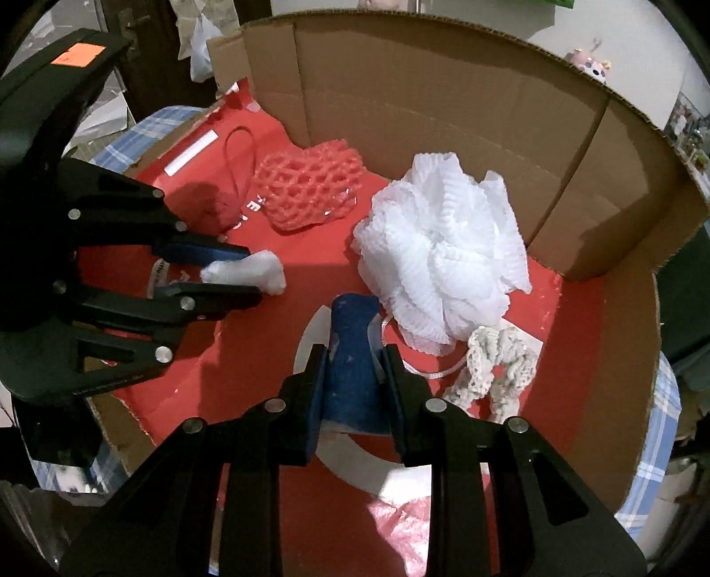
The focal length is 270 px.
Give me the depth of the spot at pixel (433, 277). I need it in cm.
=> About 11.9 cm
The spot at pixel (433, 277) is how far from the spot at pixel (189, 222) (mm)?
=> About 162 mm
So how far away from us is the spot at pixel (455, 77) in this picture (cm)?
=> About 11.7 cm
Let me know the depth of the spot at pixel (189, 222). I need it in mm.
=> About 164 mm
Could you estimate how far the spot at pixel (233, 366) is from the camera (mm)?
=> About 143 mm
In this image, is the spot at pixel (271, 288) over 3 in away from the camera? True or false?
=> True
